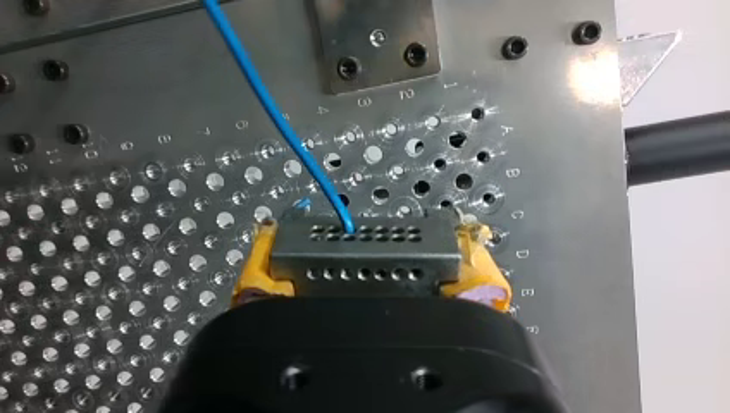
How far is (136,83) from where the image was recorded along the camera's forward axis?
0.817 feet

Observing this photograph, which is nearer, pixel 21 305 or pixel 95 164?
pixel 95 164

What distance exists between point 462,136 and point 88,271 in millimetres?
208

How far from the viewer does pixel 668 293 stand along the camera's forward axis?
0.942 feet

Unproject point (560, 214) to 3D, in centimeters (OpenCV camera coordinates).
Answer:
(9.3, 0.1, 24.3)

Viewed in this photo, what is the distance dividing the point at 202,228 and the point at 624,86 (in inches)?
8.47

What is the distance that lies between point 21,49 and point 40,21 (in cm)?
1.7

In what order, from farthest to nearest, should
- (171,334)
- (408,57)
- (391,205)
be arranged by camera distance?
1. (171,334)
2. (391,205)
3. (408,57)

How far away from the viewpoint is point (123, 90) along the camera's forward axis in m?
0.250

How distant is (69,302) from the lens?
0.931ft

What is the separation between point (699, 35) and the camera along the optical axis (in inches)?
9.65

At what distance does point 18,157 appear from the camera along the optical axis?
10.44 inches

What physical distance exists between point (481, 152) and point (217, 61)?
13.1 centimetres

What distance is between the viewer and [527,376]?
75 mm

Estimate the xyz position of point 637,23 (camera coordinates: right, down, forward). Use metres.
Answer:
(0.129, -0.089, 0.243)

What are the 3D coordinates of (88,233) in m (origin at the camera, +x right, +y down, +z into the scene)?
(-0.144, 0.011, 0.272)

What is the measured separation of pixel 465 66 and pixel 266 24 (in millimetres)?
92

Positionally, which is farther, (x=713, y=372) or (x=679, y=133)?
(x=713, y=372)

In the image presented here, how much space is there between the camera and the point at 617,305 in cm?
25.1

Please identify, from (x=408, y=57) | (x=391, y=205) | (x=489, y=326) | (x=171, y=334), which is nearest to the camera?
(x=489, y=326)

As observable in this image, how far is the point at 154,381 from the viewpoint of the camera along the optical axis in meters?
0.291

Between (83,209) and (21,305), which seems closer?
(83,209)

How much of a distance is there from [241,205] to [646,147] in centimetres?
20.5
